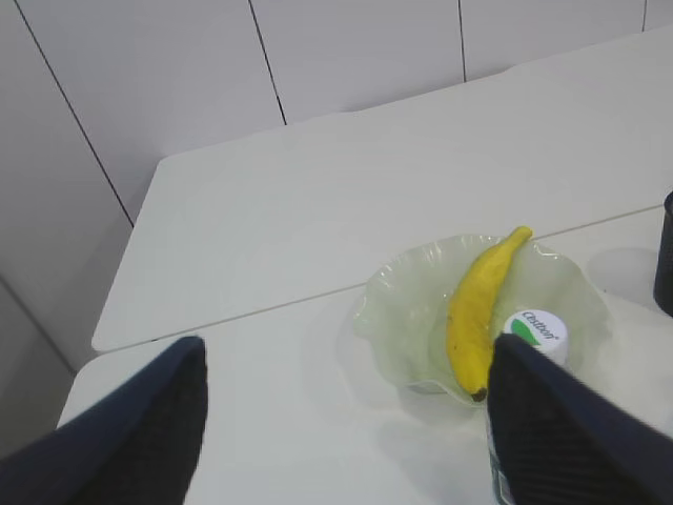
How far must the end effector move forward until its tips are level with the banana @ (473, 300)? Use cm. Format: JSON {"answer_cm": 33.1}
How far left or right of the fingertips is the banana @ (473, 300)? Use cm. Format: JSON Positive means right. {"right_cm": 12.4}
